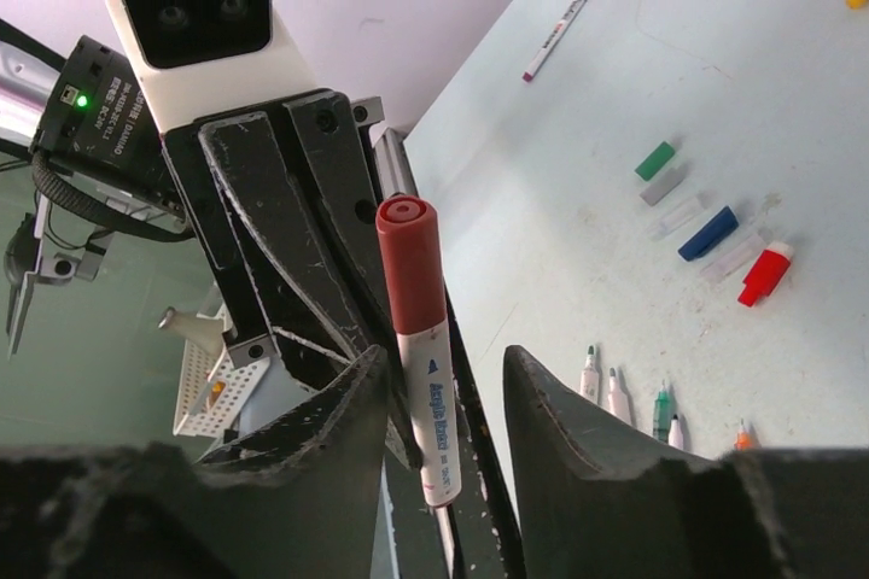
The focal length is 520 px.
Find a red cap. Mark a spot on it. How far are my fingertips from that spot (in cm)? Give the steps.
Where the fingertips would meet: at (444, 352), depth ≈ 14.9 cm
Red cap: at (406, 216), depth ≈ 10.3 cm
Forward = object depth - fingertip depth = 10.3 - 14.9 = -4.6 cm
Right of the fingertips ≈ -0.7 cm
Down from the fingertips ≈ -3.2 cm
Straight-line distance = sqrt(forward^2 + right^2 + down^2) = sqrt((-4.6)^2 + (-0.7)^2 + (-3.2)^2) = 5.6 cm
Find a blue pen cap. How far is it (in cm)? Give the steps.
Location: (722, 226)
Opposite edges: (684, 259), (734, 214)
Size in the image = sqrt((734 - 684)^2 + (259 - 214)^2) = 67 px
Real size ≈ 4.1 cm
Distance = focal length * real size / size in the image = 520 * 4.1 / 67 = 31.8 cm
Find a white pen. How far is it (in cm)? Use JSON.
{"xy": [540, 60], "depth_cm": 57.0}
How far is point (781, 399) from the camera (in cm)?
27.7
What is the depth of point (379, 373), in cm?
12.2
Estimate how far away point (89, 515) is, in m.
0.032
